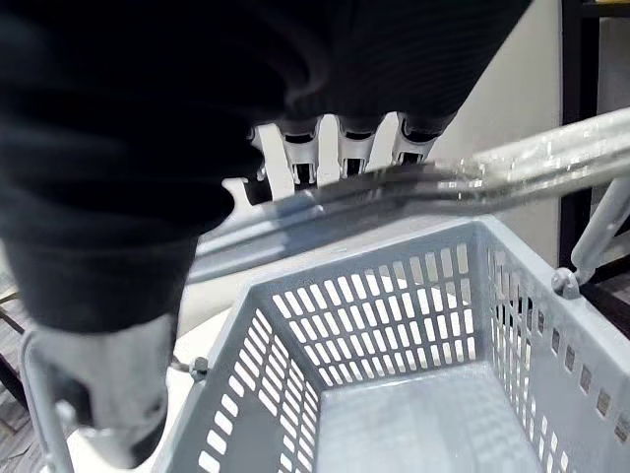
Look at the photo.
> how far is the spot at (500, 445) from the spot at (486, 334) in real life
Report lengths in cm.
Around 10 centimetres.
> At what distance from the camera does the spot at (359, 414) appear, in cm?
Around 36 centimetres.
> Estimate the camera's range to the spot at (136, 330). Report lengths in cm.
Around 8 centimetres.
> From the spot at (136, 330), how far is the spot at (199, 268), in cm?
Around 3 centimetres.
> Between the spot at (359, 414) and the spot at (85, 392), what's the distance, in cm?
Around 34 centimetres.
> How far away does the spot at (370, 424) sit from the point where this was shot, in cm?
Around 35 centimetres.
> Which is farther from the spot the photo was taken from, the spot at (500, 445) or the spot at (199, 268)?
The spot at (500, 445).
